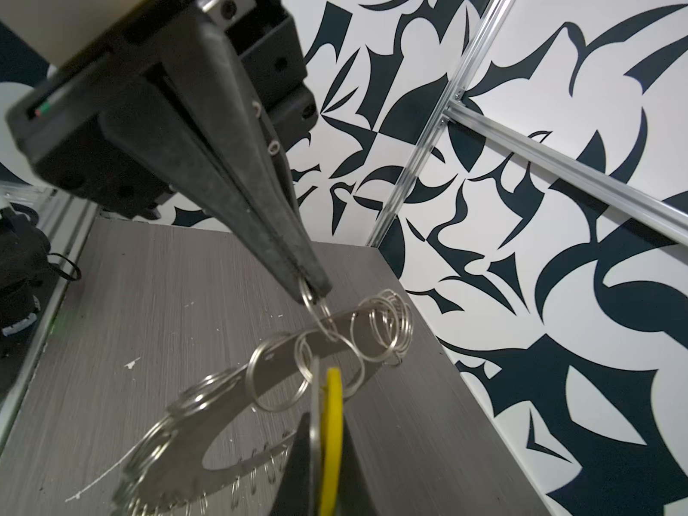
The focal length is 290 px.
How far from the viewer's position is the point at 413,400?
535 millimetres

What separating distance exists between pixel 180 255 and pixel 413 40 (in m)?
0.66

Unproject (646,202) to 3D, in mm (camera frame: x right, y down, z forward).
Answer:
(415, -71, 435)

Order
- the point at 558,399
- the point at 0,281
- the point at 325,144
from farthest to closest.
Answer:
the point at 325,144 → the point at 558,399 → the point at 0,281

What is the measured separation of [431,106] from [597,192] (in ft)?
1.39

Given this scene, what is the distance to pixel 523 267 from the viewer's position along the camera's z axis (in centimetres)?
59.4

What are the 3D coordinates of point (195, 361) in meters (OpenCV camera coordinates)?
(-0.223, 0.146, 0.416)

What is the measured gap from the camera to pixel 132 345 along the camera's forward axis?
1.298ft

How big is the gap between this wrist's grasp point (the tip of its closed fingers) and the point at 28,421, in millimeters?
409

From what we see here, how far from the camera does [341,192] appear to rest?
817 millimetres

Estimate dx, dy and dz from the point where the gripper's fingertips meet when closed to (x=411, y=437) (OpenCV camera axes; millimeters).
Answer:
(117, 224, 387)

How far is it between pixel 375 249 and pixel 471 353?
382 millimetres

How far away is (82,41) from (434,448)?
0.58 m

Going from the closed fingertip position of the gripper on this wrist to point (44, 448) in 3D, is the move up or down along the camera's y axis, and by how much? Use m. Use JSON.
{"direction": "down", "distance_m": 0.139}

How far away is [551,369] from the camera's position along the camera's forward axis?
0.54 meters

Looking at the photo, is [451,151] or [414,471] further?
[451,151]

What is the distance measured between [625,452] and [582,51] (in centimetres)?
60.5

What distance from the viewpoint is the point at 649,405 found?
1.445ft

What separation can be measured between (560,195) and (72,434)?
78.9 centimetres

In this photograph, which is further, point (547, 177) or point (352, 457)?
point (547, 177)

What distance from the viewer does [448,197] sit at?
752 mm

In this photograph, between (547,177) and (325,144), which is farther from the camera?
(325,144)

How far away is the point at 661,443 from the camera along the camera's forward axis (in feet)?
1.40

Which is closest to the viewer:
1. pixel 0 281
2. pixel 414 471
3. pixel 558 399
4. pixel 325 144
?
pixel 0 281

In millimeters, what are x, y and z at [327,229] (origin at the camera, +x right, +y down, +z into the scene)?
(-57, -80, 879)

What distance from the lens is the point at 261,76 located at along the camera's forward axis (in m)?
0.12

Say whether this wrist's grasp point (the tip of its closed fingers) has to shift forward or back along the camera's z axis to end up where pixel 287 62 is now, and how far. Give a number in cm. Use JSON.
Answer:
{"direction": "forward", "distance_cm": 2.6}
